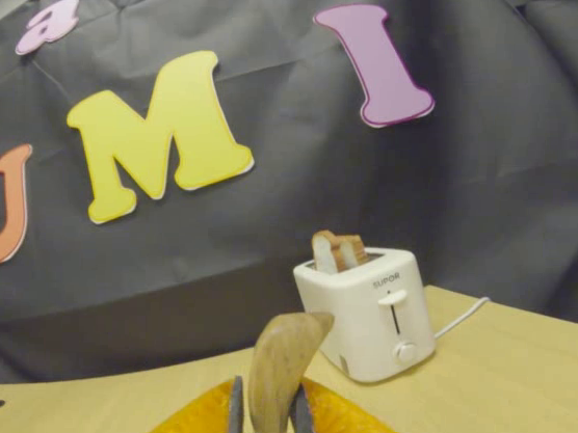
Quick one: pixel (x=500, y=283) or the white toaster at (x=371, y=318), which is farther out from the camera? The farther one is pixel (x=500, y=283).
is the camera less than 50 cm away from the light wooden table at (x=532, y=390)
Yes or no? yes
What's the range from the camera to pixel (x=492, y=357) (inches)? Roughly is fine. Maybe 13 in.
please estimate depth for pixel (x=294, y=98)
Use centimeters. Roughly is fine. Roughly 60 cm.
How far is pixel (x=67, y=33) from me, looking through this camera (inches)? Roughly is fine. Approximately 27 in.
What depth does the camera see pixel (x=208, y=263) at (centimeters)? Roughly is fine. I'd say 61 cm.
